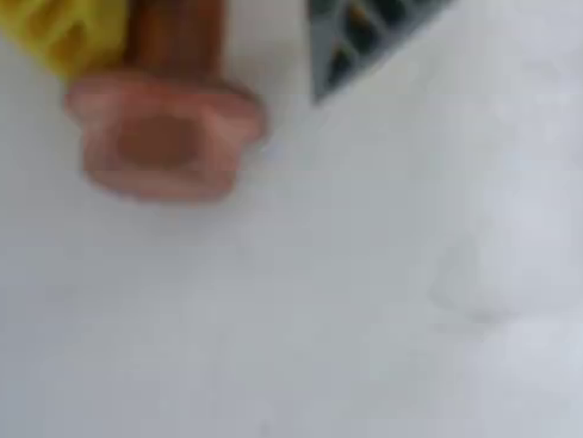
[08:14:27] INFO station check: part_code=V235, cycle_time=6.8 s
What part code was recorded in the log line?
The recorded part code was V235.

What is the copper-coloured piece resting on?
It is resting on a plain whitish surface.

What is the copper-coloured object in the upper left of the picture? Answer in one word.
Bolt

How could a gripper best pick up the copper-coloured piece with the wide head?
Gently, by its shaft

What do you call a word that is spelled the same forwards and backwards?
A palindrome

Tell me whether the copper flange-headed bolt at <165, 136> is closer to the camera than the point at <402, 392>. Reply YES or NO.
YES

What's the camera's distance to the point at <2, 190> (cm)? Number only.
13.6

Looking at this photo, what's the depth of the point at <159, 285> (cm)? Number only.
13.7

